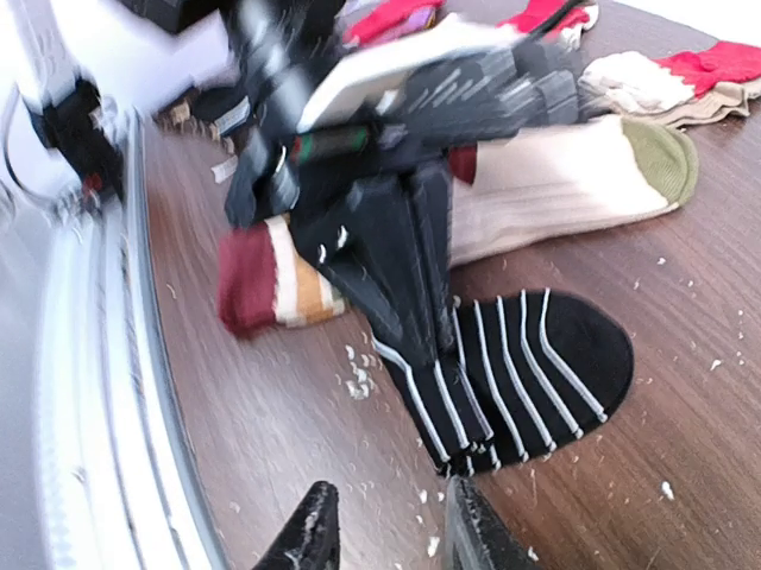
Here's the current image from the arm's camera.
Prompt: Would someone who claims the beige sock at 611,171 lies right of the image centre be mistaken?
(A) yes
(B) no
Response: (B) no

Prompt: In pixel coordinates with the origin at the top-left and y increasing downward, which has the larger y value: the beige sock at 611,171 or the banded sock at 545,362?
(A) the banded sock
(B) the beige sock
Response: (A) the banded sock

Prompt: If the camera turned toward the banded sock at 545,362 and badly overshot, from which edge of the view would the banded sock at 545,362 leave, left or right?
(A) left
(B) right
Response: (A) left

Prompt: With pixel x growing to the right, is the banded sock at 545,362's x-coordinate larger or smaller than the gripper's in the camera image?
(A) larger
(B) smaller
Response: (A) larger

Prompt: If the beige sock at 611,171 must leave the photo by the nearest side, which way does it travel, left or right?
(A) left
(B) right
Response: (B) right

